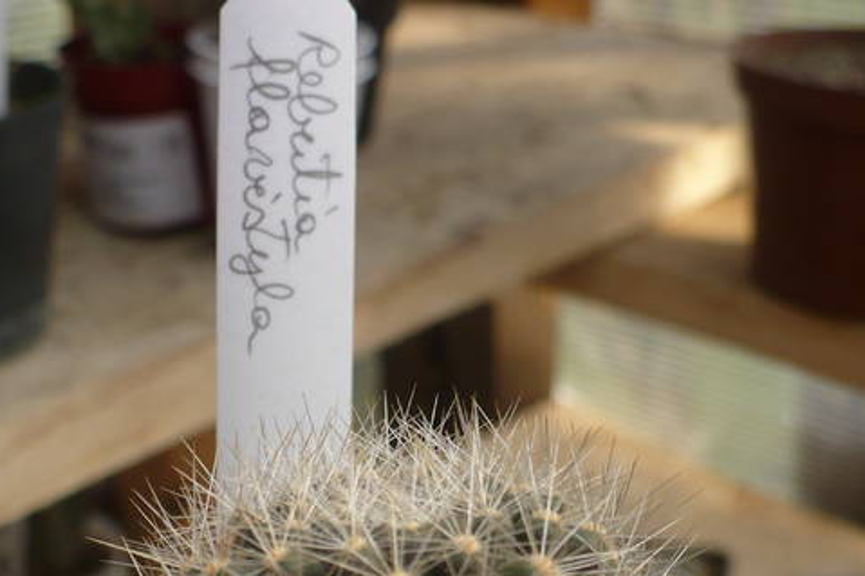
Query: which is deeper the spot at pixel <623, 161> or the spot at pixel <47, 542>
Result: The spot at pixel <47, 542>.
Query: I need to know: is the red pot located at <139, 139> over 25 centimetres from the camera? Yes or no?
Result: Yes.
Query: How far away from the viewer does the spot at pixel <295, 157> sit? Roughly is fine.
Result: 33 centimetres.
Query: Check: the spot at pixel <269, 493> nearer than 20 centimetres to camera? Yes or no?
Result: No.
